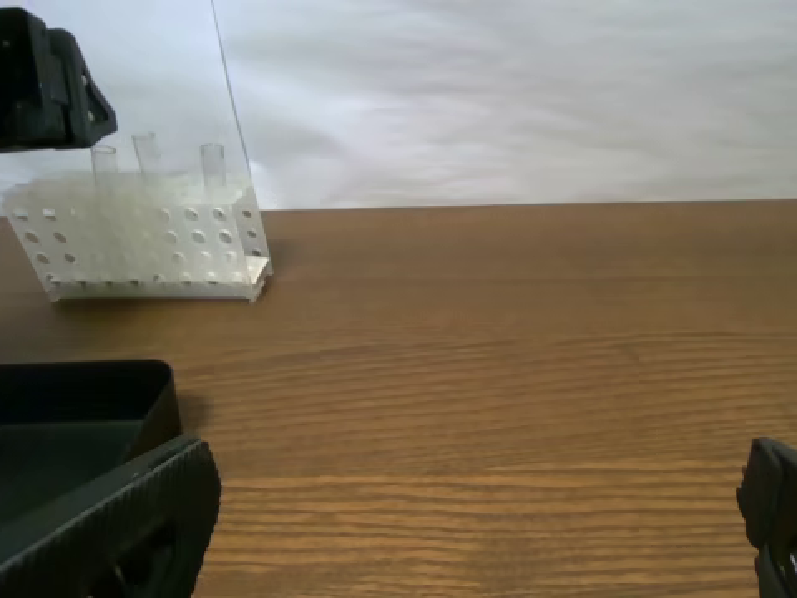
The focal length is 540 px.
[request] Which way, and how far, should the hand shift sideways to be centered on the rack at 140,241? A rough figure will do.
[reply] 29 centimetres to the left
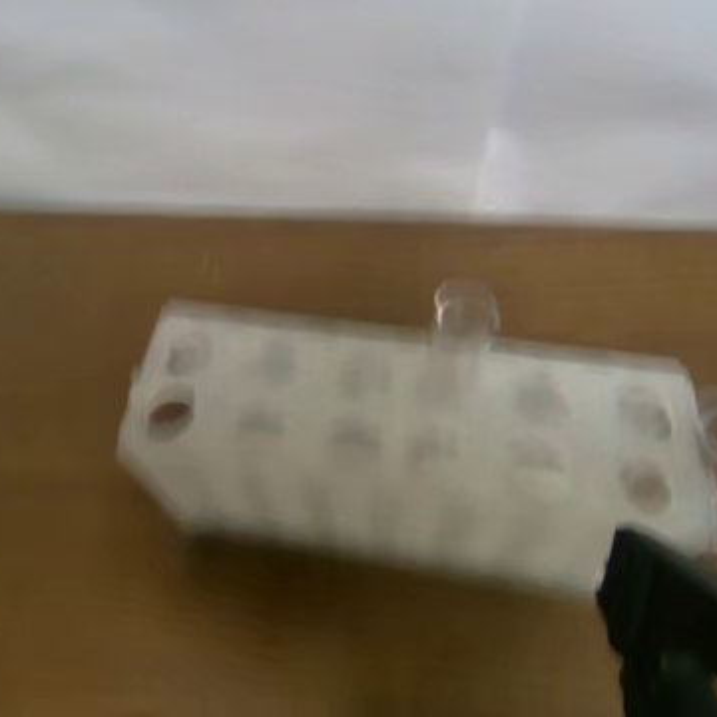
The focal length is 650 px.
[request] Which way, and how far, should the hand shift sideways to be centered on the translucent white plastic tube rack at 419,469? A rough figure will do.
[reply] 3 centimetres to the right
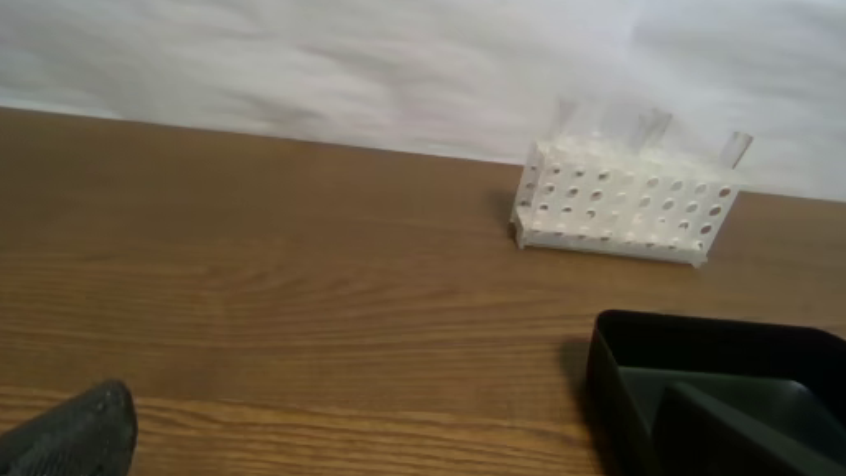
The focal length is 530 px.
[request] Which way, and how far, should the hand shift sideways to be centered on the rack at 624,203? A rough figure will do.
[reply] 20 centimetres to the right
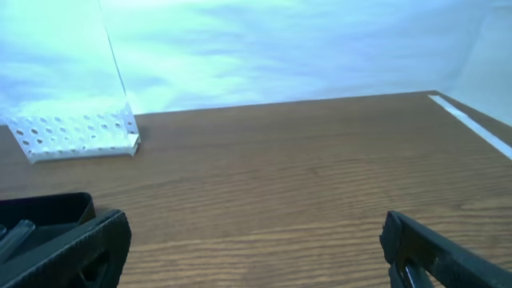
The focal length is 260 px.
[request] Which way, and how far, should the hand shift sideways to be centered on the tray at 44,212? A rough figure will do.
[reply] 27 centimetres to the left
